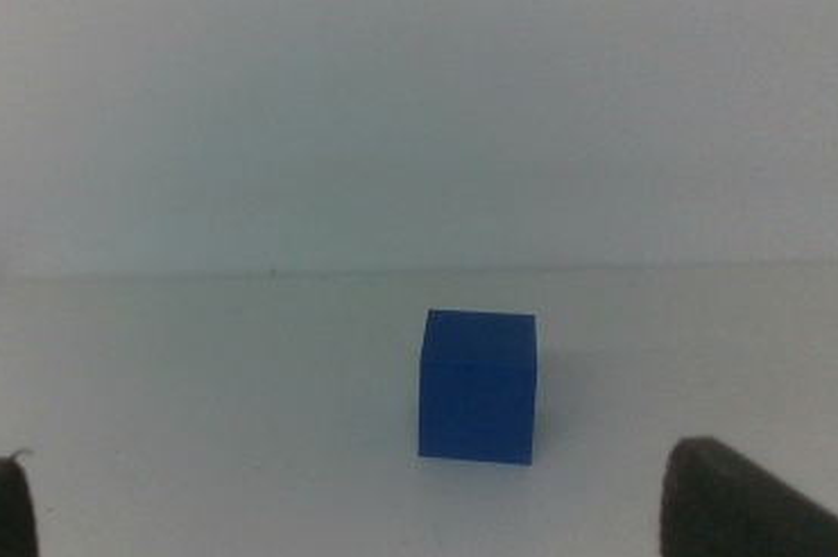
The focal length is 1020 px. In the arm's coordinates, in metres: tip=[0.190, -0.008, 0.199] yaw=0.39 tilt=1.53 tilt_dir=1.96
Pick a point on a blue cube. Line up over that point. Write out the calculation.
Blue cube: pixel (474, 386)
Spot straight below the gripper: below the image
Gap right in the image ≈ 0.065 m
Gap up in the image ≈ 0.290 m
Image right, in the arm's axes = (cos(yaw), sin(yaw)) = (cos(0.39), sin(0.39)) = (0.925, 0.380)
Image up, in the arm's axes = (-sin(yaw), cos(yaw)) = (-0.380, 0.925)
Move = gap right × image right + gap up × image up = 0.065 × (0.925, 0.380) + 0.290 × (-0.380, 0.925) = (-0.050, 0.293) m
Goal = tip + move = (0.190, -0.008) + (-0.050, 0.293) = (0.140, 0.285) m
Distance to move = √((-0.050)² + 0.293²) = 0.297 m
Lined up already (within 0.02 m)? 0.297 ≥ 0.02, so no
